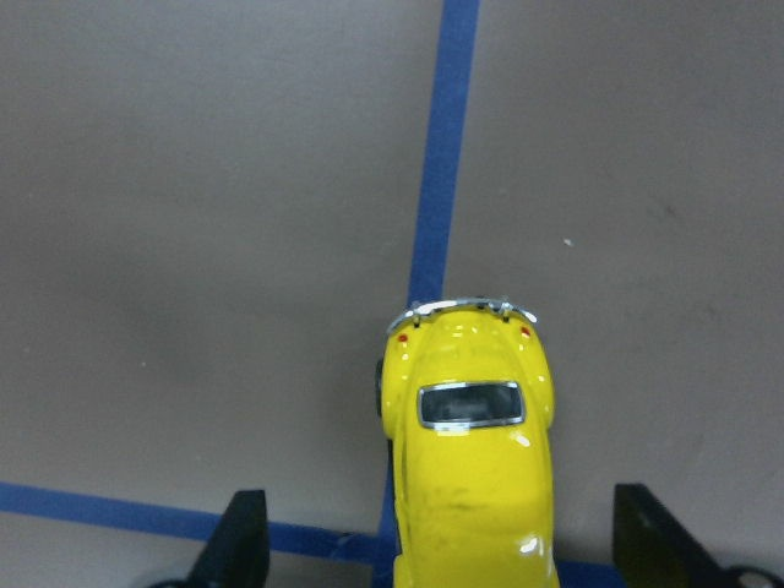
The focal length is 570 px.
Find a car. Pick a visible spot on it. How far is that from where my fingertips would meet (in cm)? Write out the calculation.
Where the fingertips would meet: pixel (436, 499), depth ~ 16.0 cm
Car: pixel (463, 382), depth ~ 14.3 cm
Ahead = object depth - fingertip depth = 14.3 - 16.0 = -1.7 cm
Right of the fingertips ~ 0.6 cm
Down from the fingertips ~ -3.5 cm
Distance = sqrt(ahead**2 + right**2 + down**2) = sqrt((-1.7)**2 + 0.6**2 + (-3.5)**2) = 3.9 cm
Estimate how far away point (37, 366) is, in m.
0.183
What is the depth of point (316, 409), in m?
0.180
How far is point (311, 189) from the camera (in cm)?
17.1
